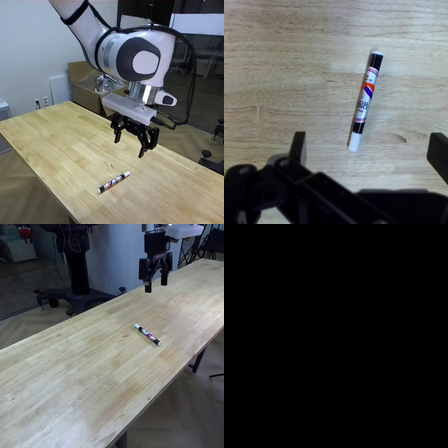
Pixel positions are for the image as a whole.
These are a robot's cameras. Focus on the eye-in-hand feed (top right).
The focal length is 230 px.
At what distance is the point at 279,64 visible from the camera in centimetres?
31.6

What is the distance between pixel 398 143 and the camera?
356 mm

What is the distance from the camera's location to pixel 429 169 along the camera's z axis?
0.370m

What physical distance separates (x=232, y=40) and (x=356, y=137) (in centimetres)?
21.8

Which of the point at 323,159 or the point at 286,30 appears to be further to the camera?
the point at 323,159

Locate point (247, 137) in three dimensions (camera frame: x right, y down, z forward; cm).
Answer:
(-13.1, 3.8, 33.0)

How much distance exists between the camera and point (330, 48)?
1.049 feet

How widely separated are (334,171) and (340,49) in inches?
7.18

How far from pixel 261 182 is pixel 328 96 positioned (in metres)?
0.232

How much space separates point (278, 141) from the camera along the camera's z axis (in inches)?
13.23

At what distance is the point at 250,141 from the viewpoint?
332mm

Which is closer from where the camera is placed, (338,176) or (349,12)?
(349,12)

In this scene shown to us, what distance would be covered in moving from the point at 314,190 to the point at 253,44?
0.896 feet

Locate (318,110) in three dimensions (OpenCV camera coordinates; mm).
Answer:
(-25, -2, 334)

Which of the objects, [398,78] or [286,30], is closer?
[286,30]

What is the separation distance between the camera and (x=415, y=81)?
1.120 feet

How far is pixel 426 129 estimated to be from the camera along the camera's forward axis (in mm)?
357

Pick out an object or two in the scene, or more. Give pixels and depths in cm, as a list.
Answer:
- marker [366, 96]: 32.3 cm
